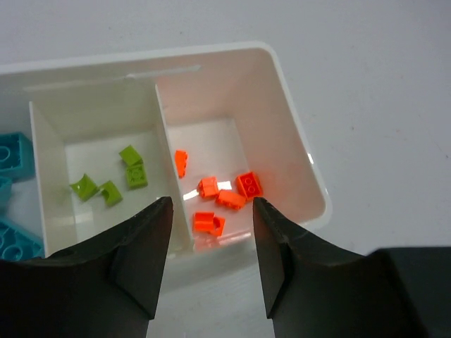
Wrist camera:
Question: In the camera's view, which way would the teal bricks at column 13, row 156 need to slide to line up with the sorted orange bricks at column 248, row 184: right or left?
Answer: right

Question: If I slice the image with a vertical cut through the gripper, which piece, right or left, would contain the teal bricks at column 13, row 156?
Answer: left

